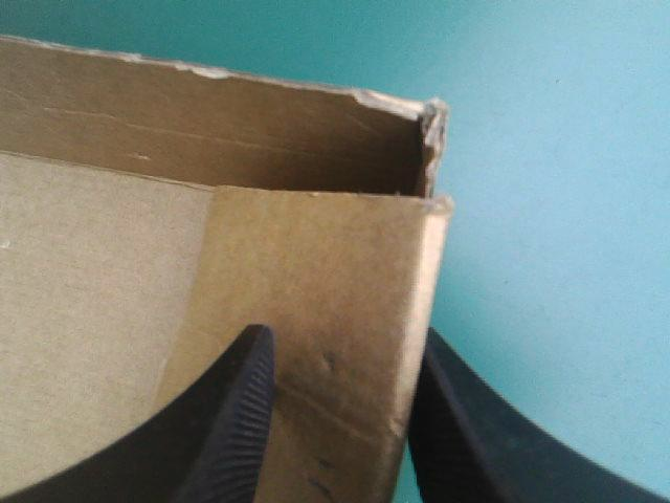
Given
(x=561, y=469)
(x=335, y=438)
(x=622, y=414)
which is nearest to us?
(x=561, y=469)

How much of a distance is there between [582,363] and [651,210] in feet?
0.202

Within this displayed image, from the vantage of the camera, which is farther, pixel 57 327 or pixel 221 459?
pixel 57 327

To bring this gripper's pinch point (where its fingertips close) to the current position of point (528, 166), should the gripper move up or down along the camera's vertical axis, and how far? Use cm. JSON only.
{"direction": "up", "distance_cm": 5.6}

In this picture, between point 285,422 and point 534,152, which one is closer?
point 285,422

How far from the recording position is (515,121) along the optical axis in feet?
0.674

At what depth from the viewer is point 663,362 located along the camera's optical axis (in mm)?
186

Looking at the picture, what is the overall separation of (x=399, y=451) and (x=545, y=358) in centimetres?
11.9

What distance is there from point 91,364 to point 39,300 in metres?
0.037

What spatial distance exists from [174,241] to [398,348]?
0.469 ft

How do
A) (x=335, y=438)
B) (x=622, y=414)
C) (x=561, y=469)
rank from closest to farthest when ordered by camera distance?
(x=561, y=469) → (x=335, y=438) → (x=622, y=414)

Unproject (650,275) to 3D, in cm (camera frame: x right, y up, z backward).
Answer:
(11.5, -1.7, -19.0)

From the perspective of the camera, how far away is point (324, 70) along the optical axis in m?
0.223

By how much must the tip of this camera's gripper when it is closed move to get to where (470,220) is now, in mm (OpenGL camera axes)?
(53, 35, -82)

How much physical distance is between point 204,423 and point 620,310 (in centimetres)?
16.7

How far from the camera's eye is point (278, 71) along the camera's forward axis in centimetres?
22.7

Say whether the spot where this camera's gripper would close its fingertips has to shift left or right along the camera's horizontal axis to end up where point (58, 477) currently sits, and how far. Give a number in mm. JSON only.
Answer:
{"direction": "left", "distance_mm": 35}

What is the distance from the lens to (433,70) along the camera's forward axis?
21.4 cm

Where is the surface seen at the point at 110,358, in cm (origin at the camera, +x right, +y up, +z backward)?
(-9.2, -5.4, -21.4)

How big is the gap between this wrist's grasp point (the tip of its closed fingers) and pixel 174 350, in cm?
11.2

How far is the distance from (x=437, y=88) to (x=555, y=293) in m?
0.093

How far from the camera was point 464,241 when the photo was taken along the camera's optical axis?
0.670ft

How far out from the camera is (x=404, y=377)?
95 mm

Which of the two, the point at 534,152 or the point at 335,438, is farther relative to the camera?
the point at 534,152

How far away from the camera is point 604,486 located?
63 millimetres

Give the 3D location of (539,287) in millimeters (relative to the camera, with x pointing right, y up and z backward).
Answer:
(78, -23, -197)

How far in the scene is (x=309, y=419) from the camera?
114 millimetres
